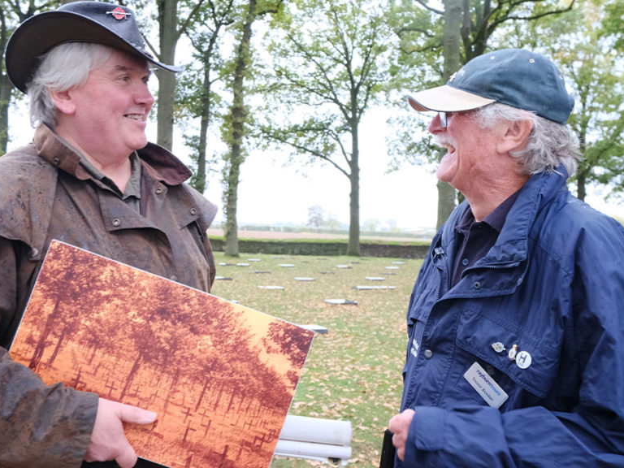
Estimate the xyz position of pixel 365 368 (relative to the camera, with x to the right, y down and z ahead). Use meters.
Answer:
(0.64, 1.62, 6.46)

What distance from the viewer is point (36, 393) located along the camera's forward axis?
137cm

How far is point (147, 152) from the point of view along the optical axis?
87.9 inches

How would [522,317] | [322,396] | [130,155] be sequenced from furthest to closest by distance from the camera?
[322,396] → [130,155] → [522,317]

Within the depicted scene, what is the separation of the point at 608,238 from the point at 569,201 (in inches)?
8.9

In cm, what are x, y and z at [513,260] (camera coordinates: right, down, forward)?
(63, 8, 171)

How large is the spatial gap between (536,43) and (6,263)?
30.3m

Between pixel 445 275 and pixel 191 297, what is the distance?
110 centimetres

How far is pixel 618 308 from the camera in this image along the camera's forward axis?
5.02 ft

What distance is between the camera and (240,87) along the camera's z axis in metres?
20.4

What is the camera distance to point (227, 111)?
20.6 m

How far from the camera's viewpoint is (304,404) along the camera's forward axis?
5.14m

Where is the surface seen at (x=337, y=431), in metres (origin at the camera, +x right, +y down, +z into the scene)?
(0.10, 0.81, 2.18)

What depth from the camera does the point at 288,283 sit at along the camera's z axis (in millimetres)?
12964

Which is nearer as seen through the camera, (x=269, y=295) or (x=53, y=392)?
(x=53, y=392)

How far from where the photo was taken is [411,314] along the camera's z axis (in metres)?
2.28

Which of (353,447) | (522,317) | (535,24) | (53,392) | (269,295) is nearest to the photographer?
(53,392)

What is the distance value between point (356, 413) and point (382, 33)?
2430cm

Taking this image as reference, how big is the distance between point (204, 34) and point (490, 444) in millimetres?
20347

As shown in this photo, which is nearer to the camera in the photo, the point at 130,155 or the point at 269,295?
the point at 130,155

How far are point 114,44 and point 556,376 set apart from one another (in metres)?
1.81

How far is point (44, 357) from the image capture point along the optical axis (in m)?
1.43

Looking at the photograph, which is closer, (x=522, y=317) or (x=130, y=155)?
(x=522, y=317)
